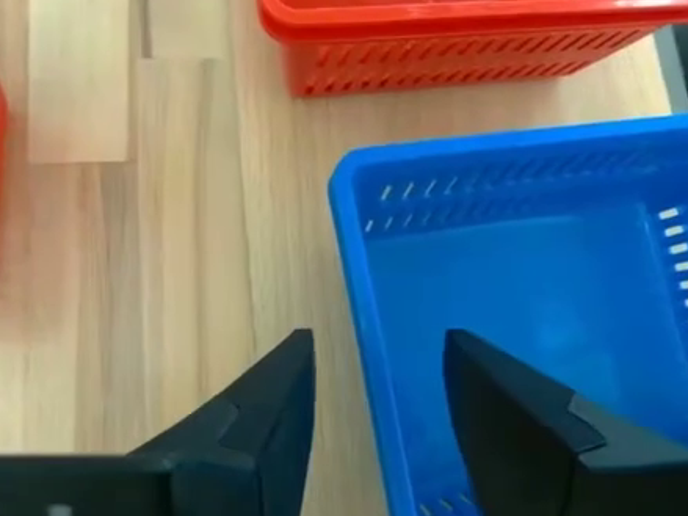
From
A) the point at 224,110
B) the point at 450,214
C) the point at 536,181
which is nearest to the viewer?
the point at 536,181

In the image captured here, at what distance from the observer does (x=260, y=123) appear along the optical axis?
23.9 centimetres

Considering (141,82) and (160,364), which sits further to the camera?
(141,82)

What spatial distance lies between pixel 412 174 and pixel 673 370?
0.174 meters

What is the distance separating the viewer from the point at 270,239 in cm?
22.9

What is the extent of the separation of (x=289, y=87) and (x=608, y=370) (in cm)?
20.1

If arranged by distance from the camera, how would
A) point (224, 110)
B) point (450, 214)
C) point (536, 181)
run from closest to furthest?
point (536, 181), point (450, 214), point (224, 110)

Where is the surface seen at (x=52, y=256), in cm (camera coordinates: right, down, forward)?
(-12.2, -0.1, 21.0)

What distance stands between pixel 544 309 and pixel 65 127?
231 mm

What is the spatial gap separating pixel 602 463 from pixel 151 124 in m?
0.225

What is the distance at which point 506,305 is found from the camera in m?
0.234

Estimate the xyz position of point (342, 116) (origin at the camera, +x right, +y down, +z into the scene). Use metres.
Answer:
(-0.001, -0.068, 0.247)

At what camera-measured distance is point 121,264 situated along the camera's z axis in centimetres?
21.5

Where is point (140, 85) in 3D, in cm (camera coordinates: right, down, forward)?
(-9.4, -7.9, 23.2)

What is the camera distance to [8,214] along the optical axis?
21.0cm

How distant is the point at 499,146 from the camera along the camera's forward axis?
0.525ft

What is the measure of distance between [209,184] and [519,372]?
7.04 inches

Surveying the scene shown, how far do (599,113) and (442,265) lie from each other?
5.22 inches

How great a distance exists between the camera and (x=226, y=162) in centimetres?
23.2

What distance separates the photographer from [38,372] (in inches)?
7.89

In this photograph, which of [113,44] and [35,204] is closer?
[35,204]

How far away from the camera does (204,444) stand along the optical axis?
6.0 centimetres
